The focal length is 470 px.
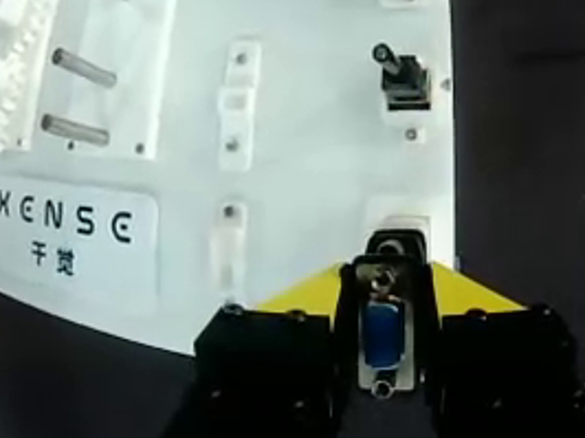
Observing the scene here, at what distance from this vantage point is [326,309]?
93 mm

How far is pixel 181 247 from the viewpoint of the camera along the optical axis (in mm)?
217

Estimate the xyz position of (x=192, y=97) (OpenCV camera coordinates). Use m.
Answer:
(-0.049, -0.055, 0.216)

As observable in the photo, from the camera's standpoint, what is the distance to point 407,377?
0.110 m

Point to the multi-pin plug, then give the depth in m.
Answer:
[383,346], 0.106 m

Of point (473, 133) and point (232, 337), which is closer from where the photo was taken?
point (232, 337)

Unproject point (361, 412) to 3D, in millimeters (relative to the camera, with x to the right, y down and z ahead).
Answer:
(26, 89, 198)

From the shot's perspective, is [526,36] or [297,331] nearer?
[297,331]

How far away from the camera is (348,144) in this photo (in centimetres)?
19.1

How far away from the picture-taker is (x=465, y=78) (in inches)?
7.15

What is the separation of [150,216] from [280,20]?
11.2 centimetres

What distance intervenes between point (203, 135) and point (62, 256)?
11.3 centimetres

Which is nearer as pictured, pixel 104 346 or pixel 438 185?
pixel 438 185

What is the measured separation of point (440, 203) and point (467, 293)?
92 millimetres

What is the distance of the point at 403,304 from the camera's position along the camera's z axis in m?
0.106

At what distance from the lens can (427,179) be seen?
7.09 inches

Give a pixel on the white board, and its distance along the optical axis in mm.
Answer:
(319, 185), 195 mm

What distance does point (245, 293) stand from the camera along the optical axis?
0.207m

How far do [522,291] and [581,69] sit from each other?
0.330ft
